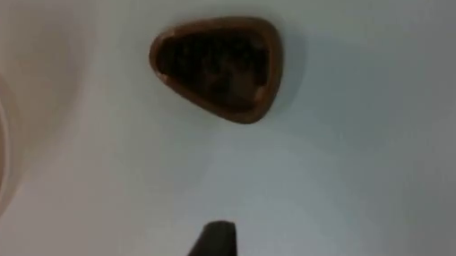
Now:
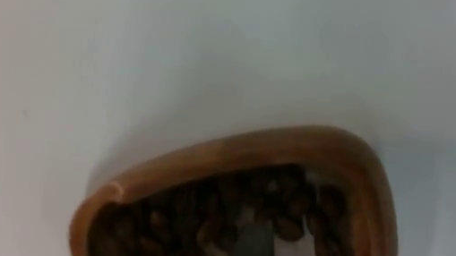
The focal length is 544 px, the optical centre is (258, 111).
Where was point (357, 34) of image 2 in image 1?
out of view
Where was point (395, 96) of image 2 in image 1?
[297, 13]
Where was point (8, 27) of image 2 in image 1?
out of view
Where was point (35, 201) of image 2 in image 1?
[134, 41]
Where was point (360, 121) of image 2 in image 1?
[281, 22]
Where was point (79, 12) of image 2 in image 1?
out of view
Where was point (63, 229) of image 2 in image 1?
[145, 54]
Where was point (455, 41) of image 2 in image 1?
out of view
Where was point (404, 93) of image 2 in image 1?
[301, 12]
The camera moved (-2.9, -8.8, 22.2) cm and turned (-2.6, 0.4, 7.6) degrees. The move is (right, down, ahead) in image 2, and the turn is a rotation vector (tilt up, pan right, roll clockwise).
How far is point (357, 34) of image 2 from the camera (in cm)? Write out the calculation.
In image 1: out of view, so can't triangulate
Depth ≈ 17.3 cm
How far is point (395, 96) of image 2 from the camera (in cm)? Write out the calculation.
In image 1: (297, 13)
Lens distortion: small
Corrected for the turn = (297, 13) rotated by (2.6, -0.4, -7.6) degrees = (278, -17)
Disparity in x = 278 − 395 = -117 px
Pixels from centre = 278 − 258 = 20 px
Depth = (focal length × move right − pixels from centre × move ahead) / disparity = (544 × (-2.9) − 20 × 22.2) / (-117) = (-1577.6 − 444) / (-117) = -2021.6 / (-117) = 17.3 cm
